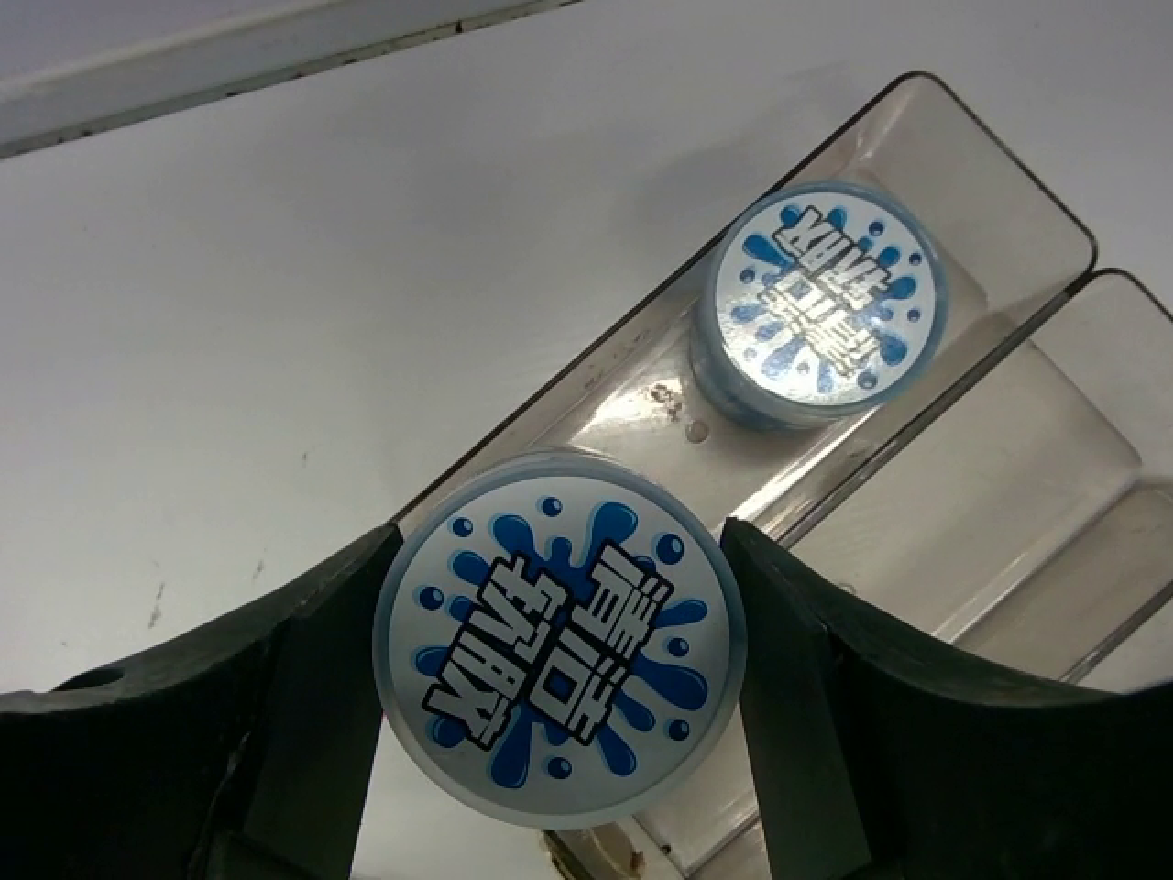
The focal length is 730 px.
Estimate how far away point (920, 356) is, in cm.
19.2
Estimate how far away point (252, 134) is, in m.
0.280
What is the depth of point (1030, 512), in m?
0.258
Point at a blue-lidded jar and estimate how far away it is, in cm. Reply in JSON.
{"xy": [825, 303], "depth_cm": 19.4}
